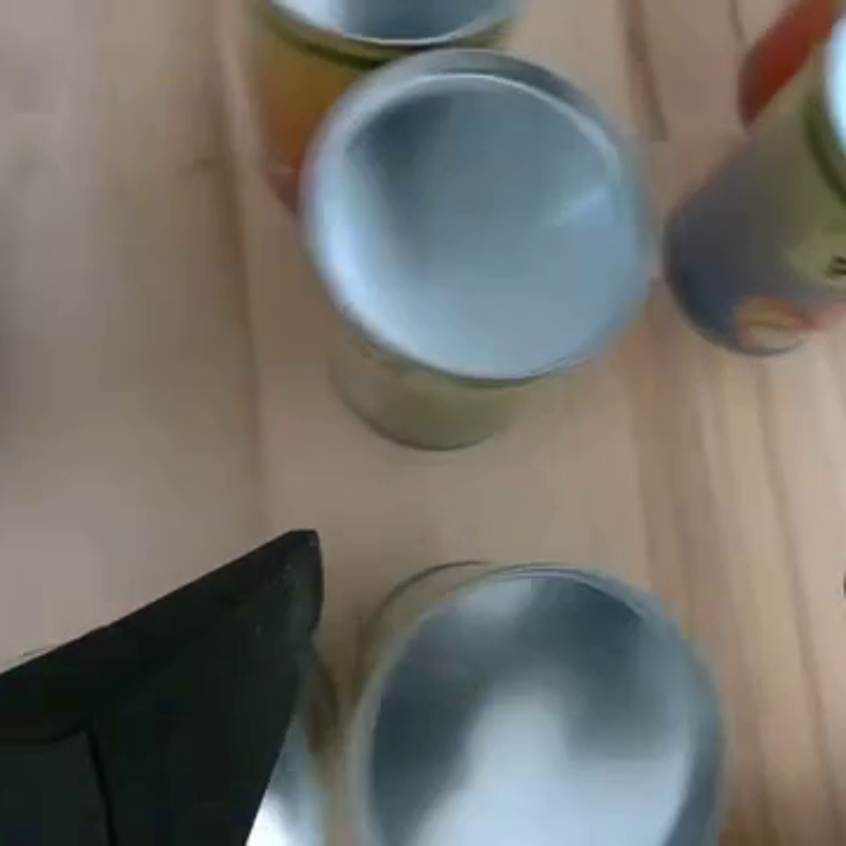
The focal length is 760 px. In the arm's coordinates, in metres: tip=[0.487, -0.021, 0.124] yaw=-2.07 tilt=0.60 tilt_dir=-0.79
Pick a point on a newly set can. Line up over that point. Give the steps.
Newly set can: at (320, 38)
Spot straight below the gripper: (549, 566)
Offset right in the picture ≈ -0.047 m
Offset up in the picture ≈ 0.101 m
Picture right, in the arm's axes = (cos(yaw), sin(yaw)) = (cos(-2.07), sin(-2.07)) = (-0.479, -0.878)
Picture up, in the arm's axes = (-sin(yaw), cos(yaw)) = (0.878, -0.479)
Move = offset right × picture right + offset up × picture up = -0.047 × (-0.479, -0.878) + 0.101 × (0.878, -0.479) = (0.111, -0.007) m
Target = tip + move = (0.487, -0.021) + (0.111, -0.007) = (0.598, -0.028) m
Distance to move = √(0.111² + (-0.007)²) = 0.111 m
Lined up before moving (within 0.02 m)? 0.111 ≥ 0.02, so no
